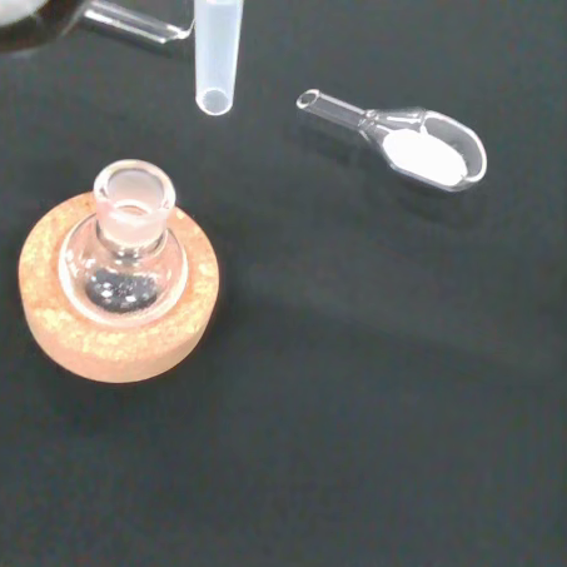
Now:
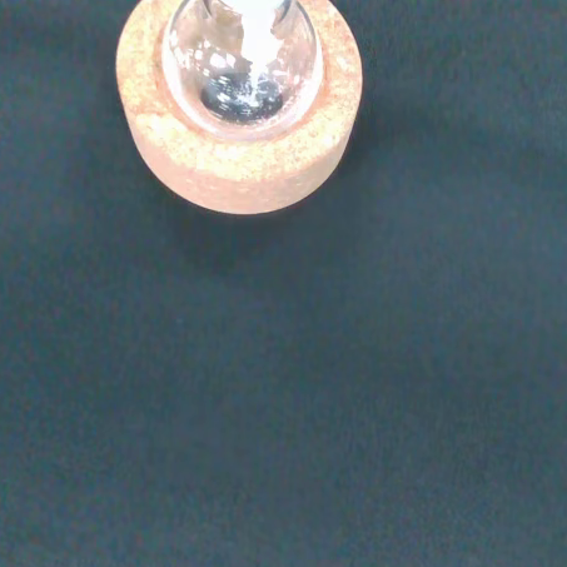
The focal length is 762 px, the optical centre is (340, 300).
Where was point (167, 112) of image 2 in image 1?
[59, 306]
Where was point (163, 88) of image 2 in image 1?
[57, 287]
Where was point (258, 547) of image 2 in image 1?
out of view
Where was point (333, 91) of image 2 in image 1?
[196, 291]
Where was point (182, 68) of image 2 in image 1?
[73, 276]
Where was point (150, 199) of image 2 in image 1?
[40, 371]
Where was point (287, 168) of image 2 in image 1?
[156, 350]
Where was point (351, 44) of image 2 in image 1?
[210, 255]
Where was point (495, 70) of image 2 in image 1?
[325, 267]
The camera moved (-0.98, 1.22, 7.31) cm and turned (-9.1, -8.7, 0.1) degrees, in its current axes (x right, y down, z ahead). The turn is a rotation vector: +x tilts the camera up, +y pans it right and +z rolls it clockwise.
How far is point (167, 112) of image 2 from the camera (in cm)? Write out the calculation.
In image 1: (59, 306)
Lens distortion: small
With the camera's turn undone = (59, 306) rotated by (9.1, 8.7, -0.1) degrees = (182, 187)
Disparity in y = 187 - 112 = 75 px
Pixels from centre = 187 - 300 = -113 px
Depth = (focal length × move down - pixels from centre × move ahead) / disparity = (762 × 1.22 - (-113) × 7.31) / 75 = (929.64 - (-826.03)) / 75 = 1755.67 / 75 = 23.4 cm
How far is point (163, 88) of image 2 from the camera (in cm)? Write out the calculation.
In image 1: (57, 287)
Lens distortion: small
With the camera's turn undone = (57, 287) rotated by (9.1, 8.7, -0.1) degrees = (179, 168)
Disparity in y = 168 - 88 = 80 px
Pixels from centre = 168 - 300 = -132 px
Depth = (focal length × move down - pixels from centre × move ahead) / disparity = (762 × 1.22 - (-132) × 7.31) / 80 = (929.64 - (-964.92)) / 80 = 1894.56 / 80 = 23.7 cm
